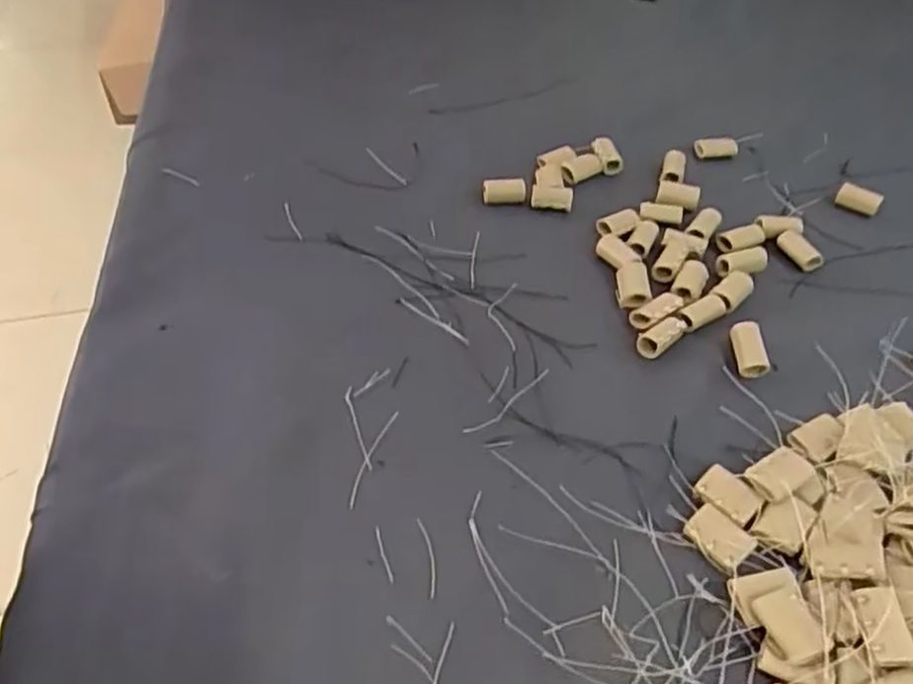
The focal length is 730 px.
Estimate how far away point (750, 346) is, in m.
0.280
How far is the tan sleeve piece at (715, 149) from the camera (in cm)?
40.5
